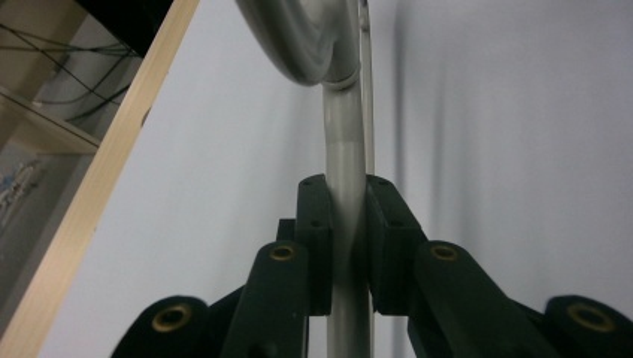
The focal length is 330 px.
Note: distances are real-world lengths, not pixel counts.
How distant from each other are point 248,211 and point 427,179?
0.466 feet

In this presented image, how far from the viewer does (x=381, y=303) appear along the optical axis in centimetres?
7.8

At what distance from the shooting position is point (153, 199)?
313 millimetres

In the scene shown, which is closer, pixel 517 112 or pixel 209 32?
pixel 517 112

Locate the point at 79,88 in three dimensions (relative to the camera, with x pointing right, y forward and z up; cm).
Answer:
(-132.1, 179.2, 50.6)

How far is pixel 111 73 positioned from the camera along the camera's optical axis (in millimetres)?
1760

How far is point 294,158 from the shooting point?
272mm

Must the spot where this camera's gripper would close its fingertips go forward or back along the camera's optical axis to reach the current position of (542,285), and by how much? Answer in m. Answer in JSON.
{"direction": "forward", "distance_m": 0.063}

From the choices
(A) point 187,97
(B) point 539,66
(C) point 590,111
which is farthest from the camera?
(A) point 187,97

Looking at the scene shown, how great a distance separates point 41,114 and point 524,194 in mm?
1678

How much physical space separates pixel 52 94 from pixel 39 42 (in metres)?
0.66

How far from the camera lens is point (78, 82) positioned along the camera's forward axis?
5.931 feet

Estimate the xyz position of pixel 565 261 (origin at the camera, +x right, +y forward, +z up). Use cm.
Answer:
(13.8, 17.8, -4.6)

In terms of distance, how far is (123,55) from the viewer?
5.839 ft

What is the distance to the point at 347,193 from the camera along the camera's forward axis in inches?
3.78

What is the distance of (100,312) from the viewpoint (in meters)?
0.28

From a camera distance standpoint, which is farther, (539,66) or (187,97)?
(187,97)

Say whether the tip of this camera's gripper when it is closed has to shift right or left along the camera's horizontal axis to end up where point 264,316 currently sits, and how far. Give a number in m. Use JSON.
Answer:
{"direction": "left", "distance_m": 0.018}

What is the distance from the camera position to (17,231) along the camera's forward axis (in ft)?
4.93

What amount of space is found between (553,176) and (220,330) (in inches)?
8.44

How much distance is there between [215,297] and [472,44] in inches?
11.10

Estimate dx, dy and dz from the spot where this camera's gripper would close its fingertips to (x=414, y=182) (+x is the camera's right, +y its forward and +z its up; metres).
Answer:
(0.059, 0.113, 0.005)

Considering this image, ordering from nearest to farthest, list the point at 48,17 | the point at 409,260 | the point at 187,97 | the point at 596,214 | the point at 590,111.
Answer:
the point at 409,260, the point at 596,214, the point at 590,111, the point at 187,97, the point at 48,17

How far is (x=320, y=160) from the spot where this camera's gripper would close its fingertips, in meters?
0.15

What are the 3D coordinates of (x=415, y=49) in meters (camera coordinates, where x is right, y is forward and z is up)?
(0.084, 0.274, 0.110)

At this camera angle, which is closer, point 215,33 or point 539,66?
point 539,66

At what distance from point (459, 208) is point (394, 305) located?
0.499 ft
